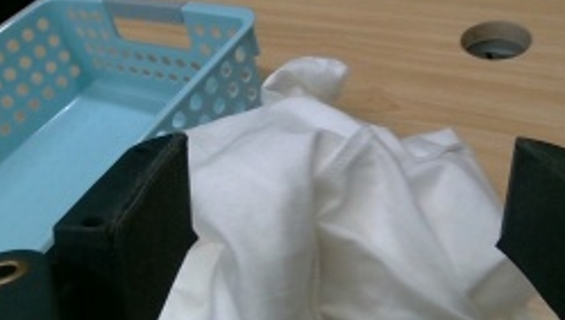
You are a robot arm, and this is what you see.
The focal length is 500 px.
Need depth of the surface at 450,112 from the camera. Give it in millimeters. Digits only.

318

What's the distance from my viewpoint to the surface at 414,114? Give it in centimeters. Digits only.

32.4

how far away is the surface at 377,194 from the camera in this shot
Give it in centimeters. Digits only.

18.9

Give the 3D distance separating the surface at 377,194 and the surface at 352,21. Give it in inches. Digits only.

10.4

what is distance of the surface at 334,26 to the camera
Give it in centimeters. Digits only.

41.8

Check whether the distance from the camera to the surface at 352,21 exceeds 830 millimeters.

no

